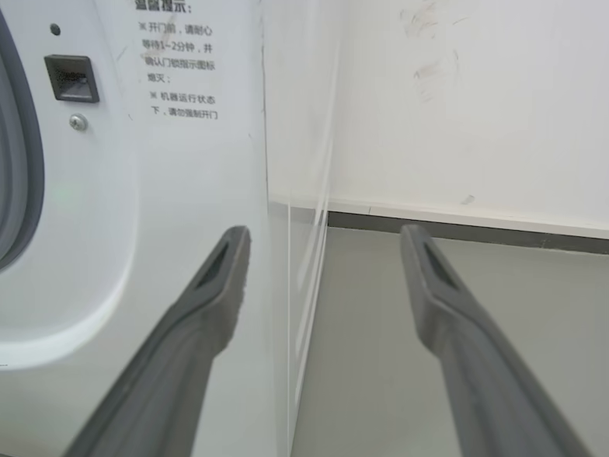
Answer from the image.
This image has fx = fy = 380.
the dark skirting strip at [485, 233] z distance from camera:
85.8 centimetres
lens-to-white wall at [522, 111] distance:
70.4 centimetres
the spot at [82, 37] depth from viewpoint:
17.6 centimetres
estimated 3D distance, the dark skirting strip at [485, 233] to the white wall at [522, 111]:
28.1 centimetres
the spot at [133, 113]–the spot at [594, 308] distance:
86.3 centimetres
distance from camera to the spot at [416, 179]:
82.5 centimetres
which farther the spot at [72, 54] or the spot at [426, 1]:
the spot at [426, 1]
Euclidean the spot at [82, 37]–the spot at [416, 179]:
73.6 centimetres
